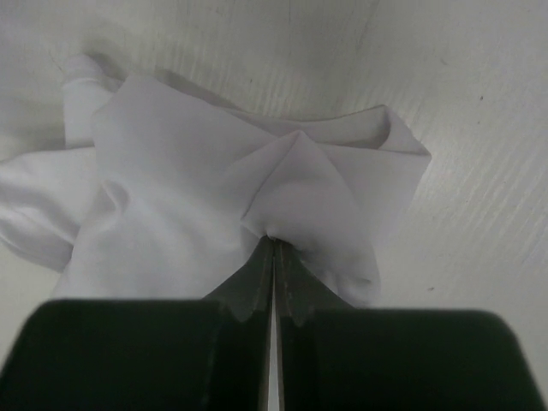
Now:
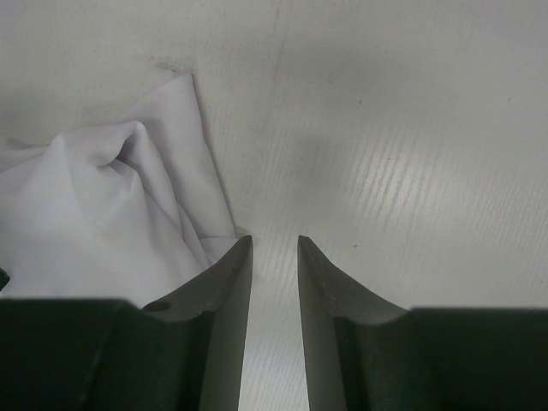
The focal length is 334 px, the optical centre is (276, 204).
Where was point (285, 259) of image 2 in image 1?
hidden
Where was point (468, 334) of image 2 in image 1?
on the gripper
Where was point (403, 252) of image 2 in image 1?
[488, 305]
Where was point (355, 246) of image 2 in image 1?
[428, 293]
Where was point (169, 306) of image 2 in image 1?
on the gripper
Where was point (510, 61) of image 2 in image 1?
out of view
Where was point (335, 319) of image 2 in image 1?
on the gripper
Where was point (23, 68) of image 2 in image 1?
out of view
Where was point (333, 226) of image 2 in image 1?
[404, 267]
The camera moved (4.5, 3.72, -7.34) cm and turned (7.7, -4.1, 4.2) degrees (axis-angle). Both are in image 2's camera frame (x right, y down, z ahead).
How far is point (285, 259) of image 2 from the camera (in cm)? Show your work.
In image 1: hidden, so can't triangulate
Estimated depth ~ 25.6 cm
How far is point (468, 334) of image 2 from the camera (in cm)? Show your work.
In image 1: it moves with the camera, so can't triangulate
Estimated depth ~ 3.1 cm
